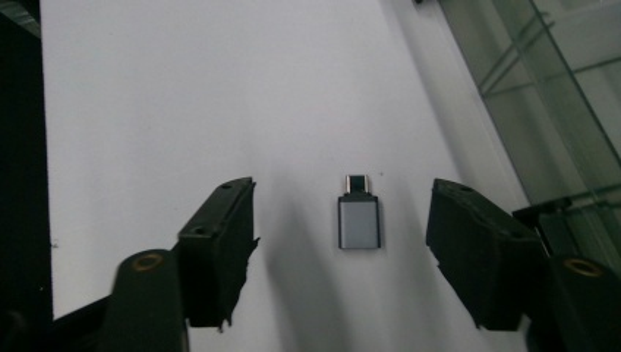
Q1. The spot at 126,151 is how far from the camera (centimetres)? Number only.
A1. 13.3

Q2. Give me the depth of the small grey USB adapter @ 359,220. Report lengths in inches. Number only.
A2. 4.4

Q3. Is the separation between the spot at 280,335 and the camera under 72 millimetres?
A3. no

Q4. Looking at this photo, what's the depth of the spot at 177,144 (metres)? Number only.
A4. 0.132

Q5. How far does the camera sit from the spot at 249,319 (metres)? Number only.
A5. 0.113

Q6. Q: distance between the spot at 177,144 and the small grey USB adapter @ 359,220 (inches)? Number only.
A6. 3.2

